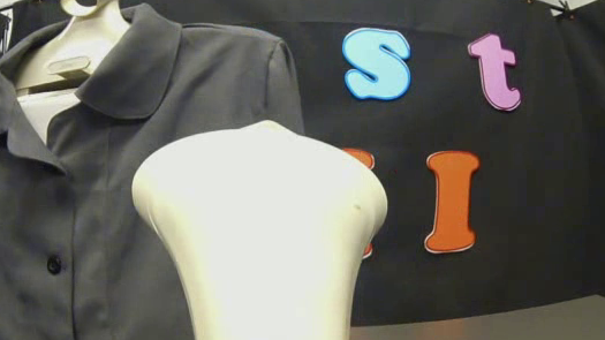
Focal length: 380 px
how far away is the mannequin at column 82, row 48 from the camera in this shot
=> 32.1 cm
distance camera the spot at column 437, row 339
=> 43.0 cm
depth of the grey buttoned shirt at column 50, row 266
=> 25.9 cm
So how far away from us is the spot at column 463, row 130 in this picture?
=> 101.9 cm
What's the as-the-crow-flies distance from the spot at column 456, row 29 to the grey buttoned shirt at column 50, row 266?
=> 124.4 cm
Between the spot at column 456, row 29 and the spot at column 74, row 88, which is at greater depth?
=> The spot at column 456, row 29
